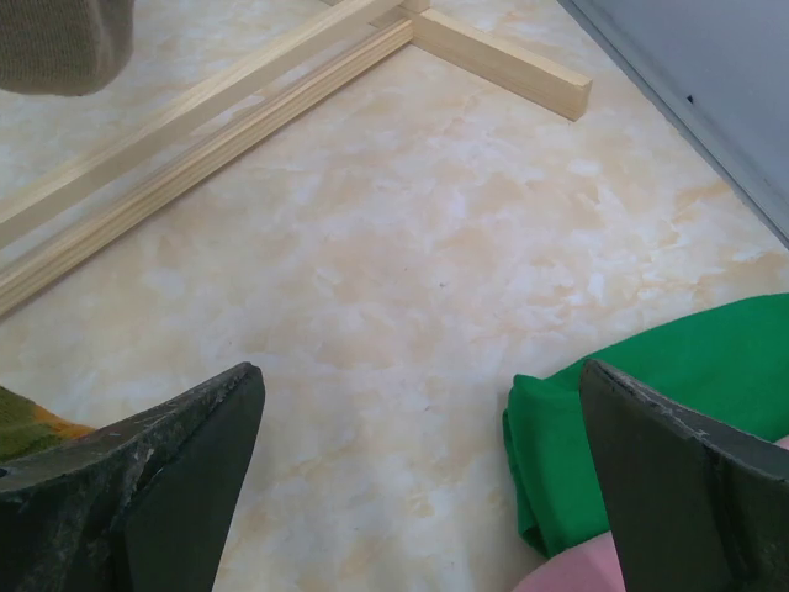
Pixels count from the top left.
Is the beige-grey sock at pixel (44,46) sitting left or right of the fingertips?
=> Left
Robot self-check: advance 20 centimetres in gripper direction; still short of the beige-grey sock at pixel (44,46)?
=> No
